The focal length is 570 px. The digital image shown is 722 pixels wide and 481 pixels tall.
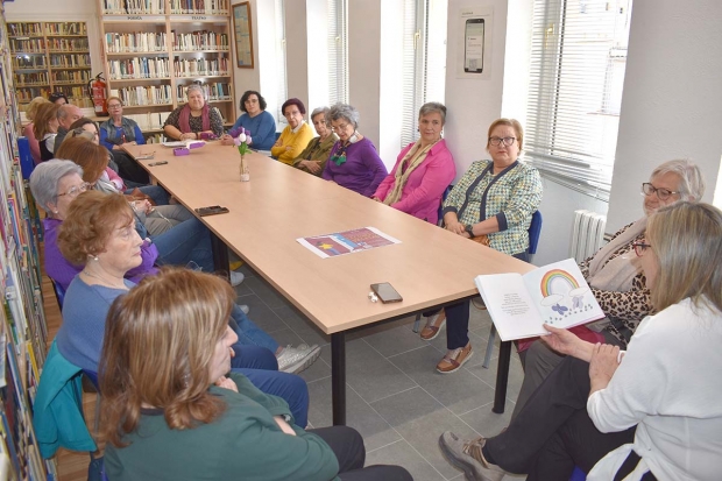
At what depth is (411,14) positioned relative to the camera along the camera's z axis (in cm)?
516

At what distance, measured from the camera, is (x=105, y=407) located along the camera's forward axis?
3.92ft

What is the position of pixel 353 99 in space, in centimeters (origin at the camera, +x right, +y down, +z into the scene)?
(-7, -138, 564)

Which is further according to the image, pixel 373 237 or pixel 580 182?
pixel 580 182

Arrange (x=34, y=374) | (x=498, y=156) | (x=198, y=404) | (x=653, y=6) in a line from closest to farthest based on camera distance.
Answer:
(x=198, y=404) < (x=34, y=374) < (x=653, y=6) < (x=498, y=156)

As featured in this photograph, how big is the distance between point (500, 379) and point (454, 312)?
50 centimetres

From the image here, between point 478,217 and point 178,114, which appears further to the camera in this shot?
point 178,114

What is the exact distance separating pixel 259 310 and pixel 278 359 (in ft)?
3.09

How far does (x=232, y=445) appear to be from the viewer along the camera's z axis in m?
1.12

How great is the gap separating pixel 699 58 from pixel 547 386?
1.78 m

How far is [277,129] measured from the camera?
7938mm

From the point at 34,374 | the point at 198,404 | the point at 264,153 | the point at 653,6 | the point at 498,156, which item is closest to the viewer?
the point at 198,404

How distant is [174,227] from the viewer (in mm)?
3744

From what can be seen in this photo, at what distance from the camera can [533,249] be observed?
3281 millimetres

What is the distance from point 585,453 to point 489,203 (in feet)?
5.98

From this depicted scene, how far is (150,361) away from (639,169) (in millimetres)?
2768

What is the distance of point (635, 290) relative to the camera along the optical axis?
233cm

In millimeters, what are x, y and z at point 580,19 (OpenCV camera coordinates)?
(1350, -1361, 3535)

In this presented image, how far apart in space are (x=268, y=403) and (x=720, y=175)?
2342 mm

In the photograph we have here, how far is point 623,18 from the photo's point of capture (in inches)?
130

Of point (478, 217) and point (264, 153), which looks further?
point (264, 153)

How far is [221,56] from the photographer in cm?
849

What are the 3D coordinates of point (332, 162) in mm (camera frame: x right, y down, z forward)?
(-240, -656, 4836)
